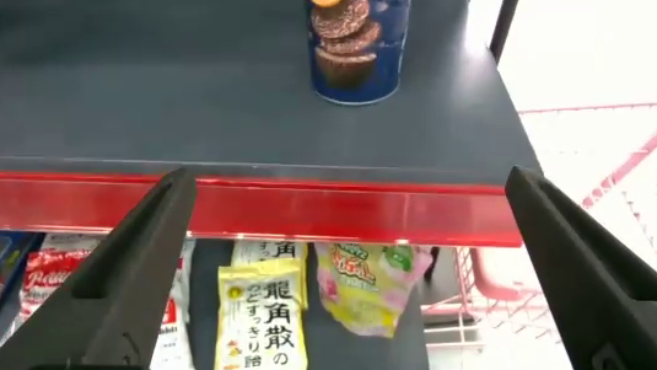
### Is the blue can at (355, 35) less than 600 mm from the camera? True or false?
true

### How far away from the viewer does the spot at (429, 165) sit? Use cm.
Depth: 26.8 cm.

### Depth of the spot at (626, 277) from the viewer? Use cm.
8.3 cm from the camera.

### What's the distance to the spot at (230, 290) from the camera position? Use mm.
Depth: 590 mm.

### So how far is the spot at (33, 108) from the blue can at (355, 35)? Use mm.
Roughly 253 mm in a straight line.

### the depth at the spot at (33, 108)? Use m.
The depth is 0.305 m.

